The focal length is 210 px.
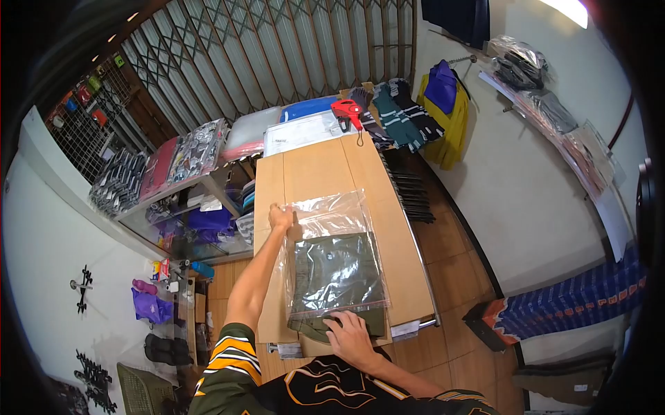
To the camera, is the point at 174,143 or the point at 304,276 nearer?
the point at 304,276

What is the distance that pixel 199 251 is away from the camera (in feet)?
5.525

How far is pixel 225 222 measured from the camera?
4.565 ft

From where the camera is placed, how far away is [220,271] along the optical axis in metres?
1.732

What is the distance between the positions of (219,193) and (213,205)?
8.6 centimetres

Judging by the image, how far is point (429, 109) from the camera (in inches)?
49.28

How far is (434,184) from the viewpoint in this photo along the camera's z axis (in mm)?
1702

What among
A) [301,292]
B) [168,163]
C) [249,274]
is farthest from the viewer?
[168,163]

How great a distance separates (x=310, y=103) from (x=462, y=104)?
3.130ft

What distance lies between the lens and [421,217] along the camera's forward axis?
90.1 cm

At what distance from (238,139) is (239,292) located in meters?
1.010

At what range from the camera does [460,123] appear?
3.512 ft

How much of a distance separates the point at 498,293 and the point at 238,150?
2.076 m

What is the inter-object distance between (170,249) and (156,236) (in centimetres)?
18.7

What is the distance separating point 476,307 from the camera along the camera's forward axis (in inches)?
44.78

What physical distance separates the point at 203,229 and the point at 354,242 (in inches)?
50.24

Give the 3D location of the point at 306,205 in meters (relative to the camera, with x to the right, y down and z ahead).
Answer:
(-0.075, -0.024, 0.722)

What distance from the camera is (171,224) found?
1.590 m

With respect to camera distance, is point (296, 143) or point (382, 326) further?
point (296, 143)

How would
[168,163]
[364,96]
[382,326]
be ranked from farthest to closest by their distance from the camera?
[364,96] > [168,163] > [382,326]

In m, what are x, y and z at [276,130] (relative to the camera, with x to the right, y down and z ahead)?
(-0.261, -0.413, 0.988)

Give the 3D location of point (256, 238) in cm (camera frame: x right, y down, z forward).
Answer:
(-24.4, 8.8, 69.5)
